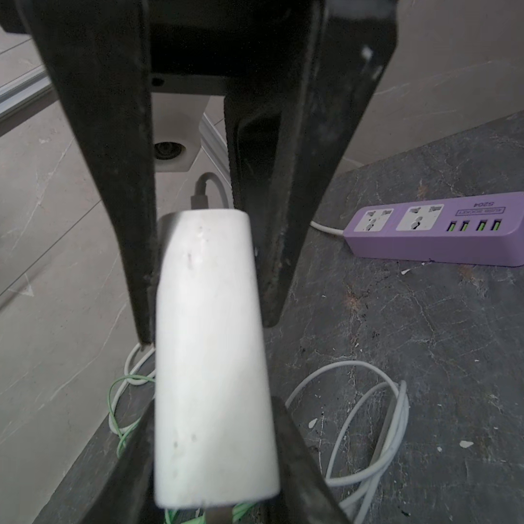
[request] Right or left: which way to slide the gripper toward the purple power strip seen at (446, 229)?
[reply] right
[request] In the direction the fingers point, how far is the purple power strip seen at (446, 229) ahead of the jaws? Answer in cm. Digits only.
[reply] 19.0
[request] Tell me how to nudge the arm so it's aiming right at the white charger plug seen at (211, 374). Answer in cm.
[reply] left by 0.1 and up by 3.3
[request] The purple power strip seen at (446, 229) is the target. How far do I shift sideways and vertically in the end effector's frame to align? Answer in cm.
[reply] right by 20.1 and down by 3.2
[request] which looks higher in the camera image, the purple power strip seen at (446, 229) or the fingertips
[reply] the purple power strip seen at (446, 229)
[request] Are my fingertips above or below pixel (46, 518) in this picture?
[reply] above
